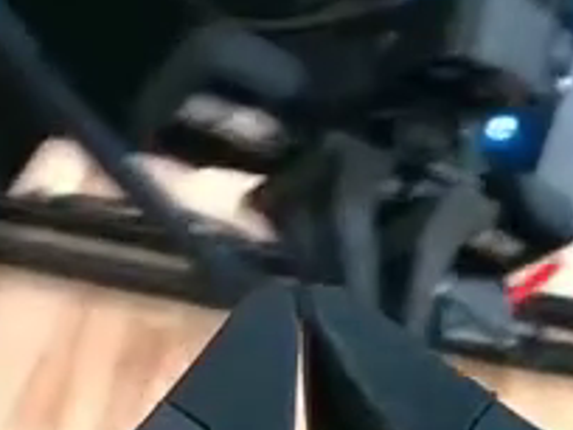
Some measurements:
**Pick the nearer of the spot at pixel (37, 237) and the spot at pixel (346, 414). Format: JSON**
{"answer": "spot at pixel (346, 414)"}

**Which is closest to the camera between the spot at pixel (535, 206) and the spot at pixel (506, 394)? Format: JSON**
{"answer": "spot at pixel (535, 206)"}

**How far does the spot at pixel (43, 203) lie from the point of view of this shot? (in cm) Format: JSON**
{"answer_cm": 78.5}

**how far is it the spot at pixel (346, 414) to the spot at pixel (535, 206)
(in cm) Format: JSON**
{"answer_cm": 31.5}

